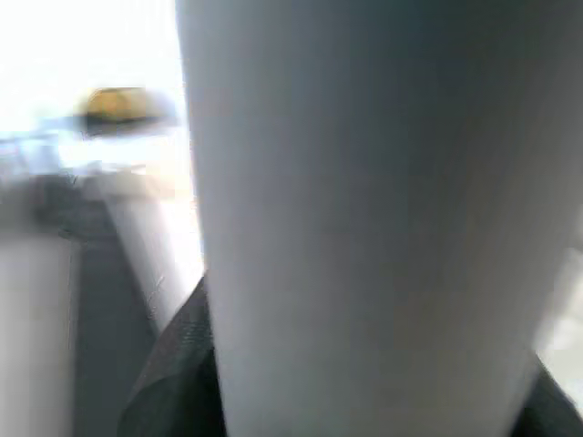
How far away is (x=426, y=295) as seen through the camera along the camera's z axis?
4.9 cm

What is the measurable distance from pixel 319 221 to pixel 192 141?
2.1 centimetres

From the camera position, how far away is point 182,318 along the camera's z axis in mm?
68

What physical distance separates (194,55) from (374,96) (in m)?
0.023

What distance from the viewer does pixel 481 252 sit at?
4.8cm

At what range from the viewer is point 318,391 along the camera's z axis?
6.0cm

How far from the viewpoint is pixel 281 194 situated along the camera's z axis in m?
0.048

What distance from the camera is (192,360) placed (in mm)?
62

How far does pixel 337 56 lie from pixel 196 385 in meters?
0.053

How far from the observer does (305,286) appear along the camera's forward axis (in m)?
0.052

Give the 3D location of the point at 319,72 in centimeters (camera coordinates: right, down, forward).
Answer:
(0.3, -1.6, 4.2)

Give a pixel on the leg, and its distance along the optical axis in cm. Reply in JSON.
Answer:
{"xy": [364, 228], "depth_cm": 4.7}

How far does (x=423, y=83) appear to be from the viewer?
0.040 metres

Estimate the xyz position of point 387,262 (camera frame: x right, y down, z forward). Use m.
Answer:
(0.012, 0.006, 0.048)

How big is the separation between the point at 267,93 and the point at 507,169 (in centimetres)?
3.0
